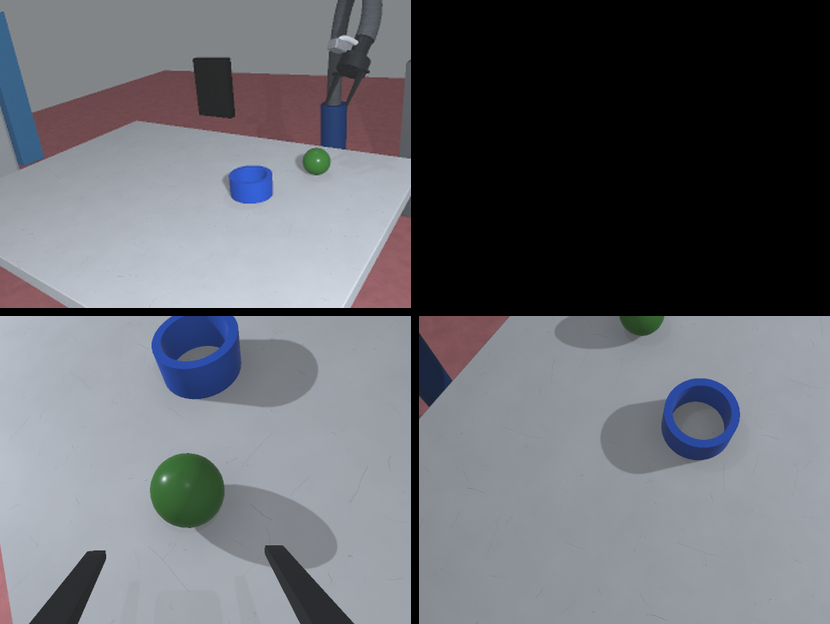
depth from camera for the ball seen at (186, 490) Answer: Roughly 9 inches.
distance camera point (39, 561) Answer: Roughly 11 inches.
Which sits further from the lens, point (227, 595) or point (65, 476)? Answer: Point (65, 476).
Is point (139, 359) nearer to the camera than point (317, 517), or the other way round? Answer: Point (317, 517).
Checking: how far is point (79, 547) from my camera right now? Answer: Roughly 11 inches.
